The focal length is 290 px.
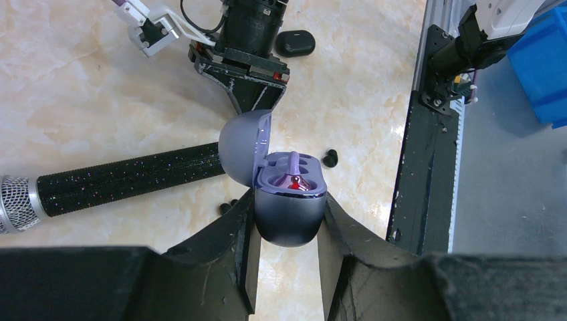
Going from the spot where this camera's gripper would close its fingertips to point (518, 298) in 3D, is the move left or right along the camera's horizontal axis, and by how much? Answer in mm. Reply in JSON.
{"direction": "right", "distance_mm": 24}

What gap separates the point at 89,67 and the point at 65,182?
0.476ft

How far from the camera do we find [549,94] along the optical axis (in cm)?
63.6

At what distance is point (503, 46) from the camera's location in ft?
1.44

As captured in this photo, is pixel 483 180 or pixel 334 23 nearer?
pixel 334 23

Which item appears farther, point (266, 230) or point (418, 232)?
point (418, 232)

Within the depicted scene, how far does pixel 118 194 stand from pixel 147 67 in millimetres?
165

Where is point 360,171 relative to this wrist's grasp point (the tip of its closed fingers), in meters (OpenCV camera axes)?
(0.110, -0.003, 0.295)

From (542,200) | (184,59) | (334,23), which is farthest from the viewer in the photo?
(542,200)

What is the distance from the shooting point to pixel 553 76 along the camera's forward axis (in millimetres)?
620

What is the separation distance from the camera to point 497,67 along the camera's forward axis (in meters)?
0.66

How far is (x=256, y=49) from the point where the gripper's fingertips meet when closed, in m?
0.20

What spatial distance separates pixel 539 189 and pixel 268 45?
0.67 m

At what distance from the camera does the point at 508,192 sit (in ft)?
1.86

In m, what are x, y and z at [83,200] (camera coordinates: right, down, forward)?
(-0.190, 0.037, 0.265)

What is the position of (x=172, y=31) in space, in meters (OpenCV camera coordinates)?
(-0.105, -0.117, 0.260)

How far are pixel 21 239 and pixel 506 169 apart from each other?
76.7 centimetres

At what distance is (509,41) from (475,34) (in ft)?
0.15

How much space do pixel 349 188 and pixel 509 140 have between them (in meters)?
0.43

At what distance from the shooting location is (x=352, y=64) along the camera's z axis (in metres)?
0.49

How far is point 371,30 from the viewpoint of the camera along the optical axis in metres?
0.53

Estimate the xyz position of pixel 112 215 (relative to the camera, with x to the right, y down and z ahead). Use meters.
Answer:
(-0.185, 0.057, 0.302)

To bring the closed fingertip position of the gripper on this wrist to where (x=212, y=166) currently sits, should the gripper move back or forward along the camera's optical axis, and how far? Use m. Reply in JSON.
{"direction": "forward", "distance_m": 0.173}

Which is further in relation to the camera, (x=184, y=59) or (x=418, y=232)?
(x=418, y=232)

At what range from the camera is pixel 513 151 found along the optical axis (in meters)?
0.61

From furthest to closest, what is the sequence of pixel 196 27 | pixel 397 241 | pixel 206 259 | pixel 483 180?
pixel 483 180 > pixel 397 241 > pixel 196 27 > pixel 206 259

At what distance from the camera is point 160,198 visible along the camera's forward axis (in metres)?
0.32
